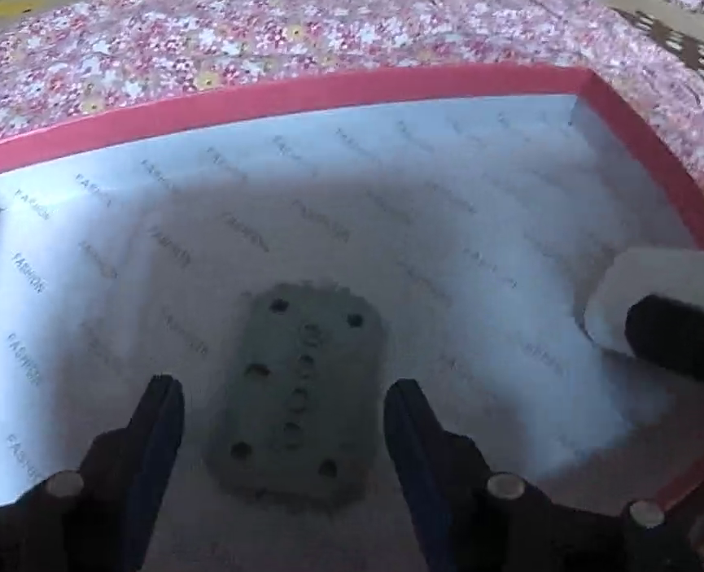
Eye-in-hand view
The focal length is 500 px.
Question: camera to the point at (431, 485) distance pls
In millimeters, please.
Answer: Approximately 85 millimeters.

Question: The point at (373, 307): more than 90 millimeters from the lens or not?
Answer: Yep.

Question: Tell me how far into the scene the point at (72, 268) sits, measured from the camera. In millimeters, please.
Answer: Approximately 151 millimeters.

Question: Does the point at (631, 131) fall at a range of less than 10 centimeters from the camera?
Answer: Nope.

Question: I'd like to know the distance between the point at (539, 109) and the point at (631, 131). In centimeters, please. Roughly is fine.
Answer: Approximately 5 centimeters.

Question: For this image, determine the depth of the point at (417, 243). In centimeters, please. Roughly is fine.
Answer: Approximately 18 centimeters.

